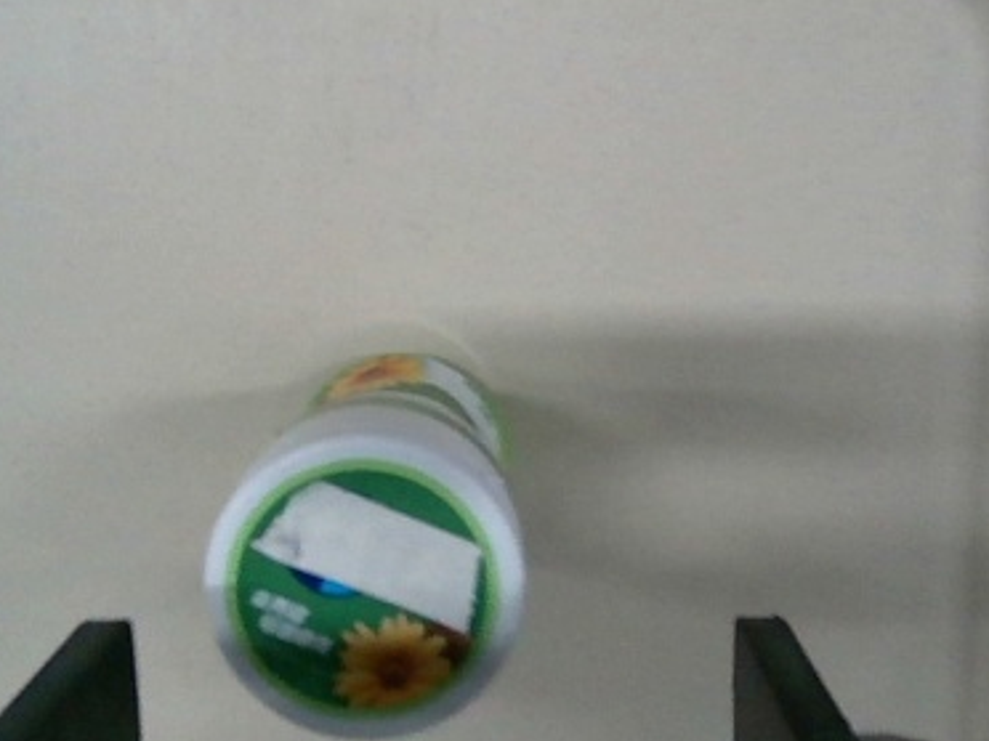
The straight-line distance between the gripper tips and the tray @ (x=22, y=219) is 16.1 centimetres.
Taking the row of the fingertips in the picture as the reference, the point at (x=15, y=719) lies below it.
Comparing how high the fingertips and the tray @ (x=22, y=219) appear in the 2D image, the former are lower.
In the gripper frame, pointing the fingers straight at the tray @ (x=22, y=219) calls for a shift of 11.0 centimetres to the left and 5.4 centimetres up.
